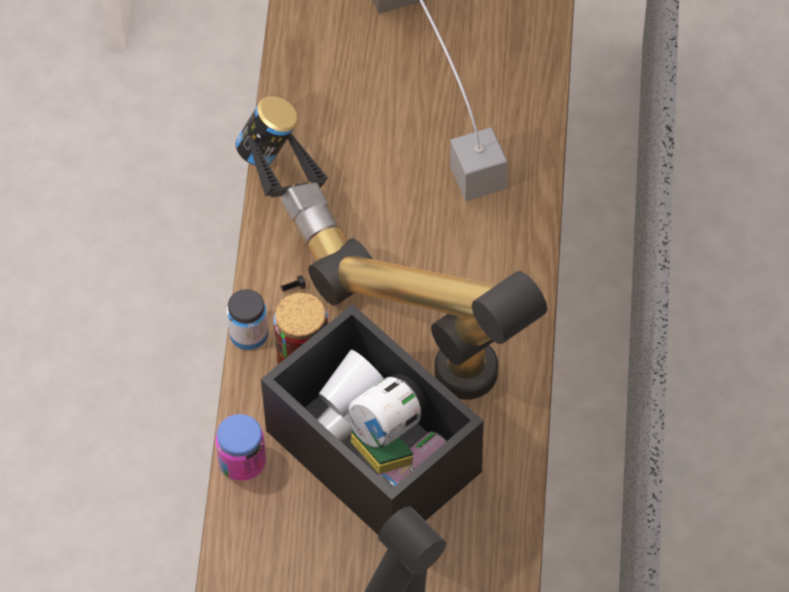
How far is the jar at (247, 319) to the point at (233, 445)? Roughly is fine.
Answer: 0.2 m
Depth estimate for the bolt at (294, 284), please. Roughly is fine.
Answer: 5.0 m
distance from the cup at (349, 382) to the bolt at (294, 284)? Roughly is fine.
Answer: 0.3 m
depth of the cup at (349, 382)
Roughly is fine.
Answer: 4.7 m
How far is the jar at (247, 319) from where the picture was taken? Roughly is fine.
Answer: 4.9 m
